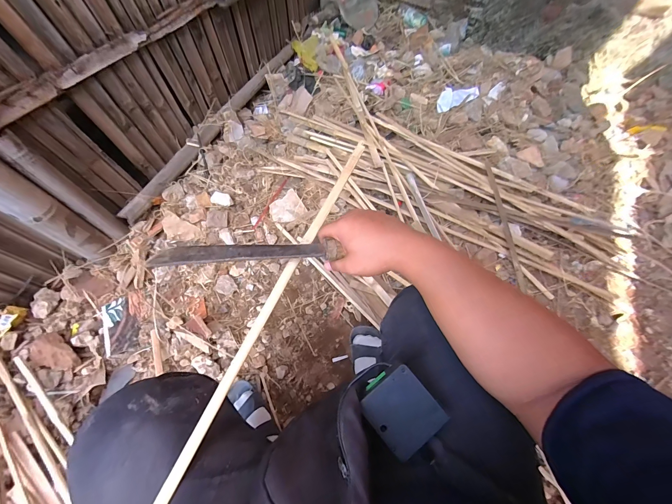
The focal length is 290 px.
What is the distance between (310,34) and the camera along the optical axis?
1.254 m

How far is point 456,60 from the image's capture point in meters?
1.195

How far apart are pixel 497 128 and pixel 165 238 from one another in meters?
1.179

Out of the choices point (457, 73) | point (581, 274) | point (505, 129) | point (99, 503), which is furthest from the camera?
point (457, 73)

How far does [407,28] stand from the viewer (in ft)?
4.364

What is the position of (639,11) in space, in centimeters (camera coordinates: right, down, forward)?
(115.2, -91.5, 111.3)

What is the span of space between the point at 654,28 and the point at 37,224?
2078mm

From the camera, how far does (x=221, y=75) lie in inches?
38.85

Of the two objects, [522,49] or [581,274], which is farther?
[522,49]

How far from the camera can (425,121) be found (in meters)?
1.060

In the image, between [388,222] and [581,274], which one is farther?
[581,274]

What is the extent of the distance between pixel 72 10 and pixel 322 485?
943 mm

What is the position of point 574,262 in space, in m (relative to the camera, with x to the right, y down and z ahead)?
(0.736, 0.033, 0.907)

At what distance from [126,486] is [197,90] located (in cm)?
99.0

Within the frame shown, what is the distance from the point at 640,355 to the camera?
762 millimetres

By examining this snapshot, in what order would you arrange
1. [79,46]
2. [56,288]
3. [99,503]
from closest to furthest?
[99,503] → [79,46] → [56,288]

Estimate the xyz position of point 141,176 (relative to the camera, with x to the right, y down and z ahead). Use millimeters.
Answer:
(-560, -217, 844)

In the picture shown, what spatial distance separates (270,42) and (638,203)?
1.423 metres

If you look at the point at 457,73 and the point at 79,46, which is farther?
the point at 457,73

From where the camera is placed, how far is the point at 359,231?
0.361 m

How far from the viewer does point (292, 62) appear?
1233mm

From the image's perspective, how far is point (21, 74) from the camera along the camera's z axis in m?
0.563

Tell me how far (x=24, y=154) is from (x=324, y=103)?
876 mm
